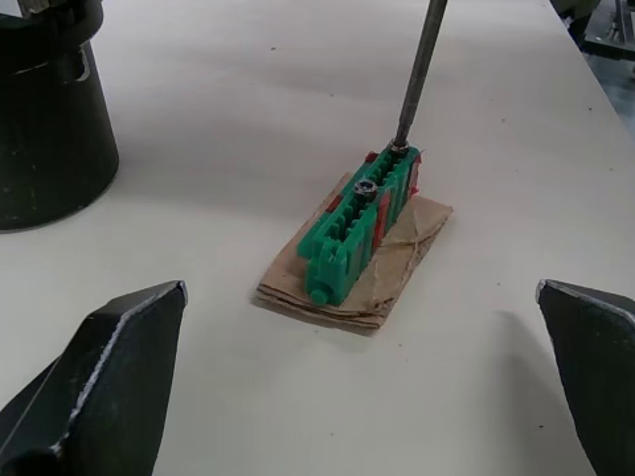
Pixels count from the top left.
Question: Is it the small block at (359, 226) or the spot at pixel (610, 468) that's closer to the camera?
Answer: the spot at pixel (610, 468)

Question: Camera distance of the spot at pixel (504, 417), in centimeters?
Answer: 9.1cm

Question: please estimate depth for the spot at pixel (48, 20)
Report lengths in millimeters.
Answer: 99mm

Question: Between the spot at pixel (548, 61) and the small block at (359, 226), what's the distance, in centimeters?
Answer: 14.1cm

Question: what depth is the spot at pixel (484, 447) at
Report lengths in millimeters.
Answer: 87mm

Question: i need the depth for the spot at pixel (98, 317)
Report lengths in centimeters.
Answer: 7.5cm

